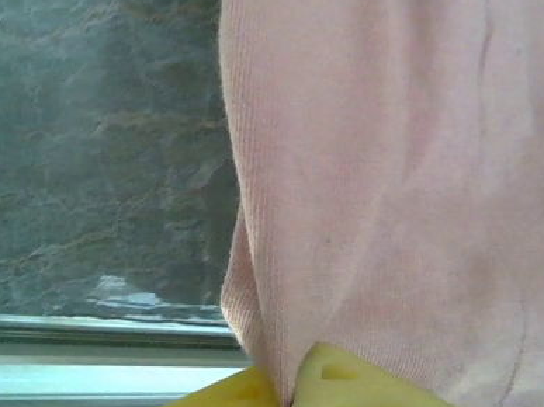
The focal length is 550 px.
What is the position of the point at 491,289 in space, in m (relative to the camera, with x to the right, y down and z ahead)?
(0.076, 0.030, 0.192)

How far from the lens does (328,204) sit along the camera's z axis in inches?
6.23

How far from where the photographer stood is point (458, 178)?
0.191 m

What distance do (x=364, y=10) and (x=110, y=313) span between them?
116 millimetres

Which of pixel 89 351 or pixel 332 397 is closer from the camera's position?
pixel 332 397

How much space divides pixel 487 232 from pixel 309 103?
87 mm

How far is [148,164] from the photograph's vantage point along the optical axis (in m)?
0.154

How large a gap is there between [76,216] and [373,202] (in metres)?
0.086

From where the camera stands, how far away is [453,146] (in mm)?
187

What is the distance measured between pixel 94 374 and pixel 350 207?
0.085 m

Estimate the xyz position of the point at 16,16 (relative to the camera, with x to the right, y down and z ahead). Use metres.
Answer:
(-0.062, -0.046, 0.133)

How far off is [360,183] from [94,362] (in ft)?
0.296

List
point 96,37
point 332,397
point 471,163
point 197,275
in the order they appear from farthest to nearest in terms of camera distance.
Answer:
point 471,163, point 197,275, point 96,37, point 332,397

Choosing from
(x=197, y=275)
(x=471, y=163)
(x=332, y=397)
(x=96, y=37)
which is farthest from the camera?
(x=471, y=163)

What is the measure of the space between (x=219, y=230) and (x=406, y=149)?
6.5 centimetres

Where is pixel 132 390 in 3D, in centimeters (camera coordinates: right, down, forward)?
(-3.8, 5.2, 15.5)

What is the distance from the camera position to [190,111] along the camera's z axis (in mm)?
157

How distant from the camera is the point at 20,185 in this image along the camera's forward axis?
141 millimetres

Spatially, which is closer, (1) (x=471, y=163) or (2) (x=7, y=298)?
(2) (x=7, y=298)

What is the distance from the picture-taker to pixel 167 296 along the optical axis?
0.163 meters

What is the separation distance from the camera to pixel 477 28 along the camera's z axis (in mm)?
187

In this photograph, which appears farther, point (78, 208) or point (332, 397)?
point (78, 208)

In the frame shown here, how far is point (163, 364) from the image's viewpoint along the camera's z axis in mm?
162
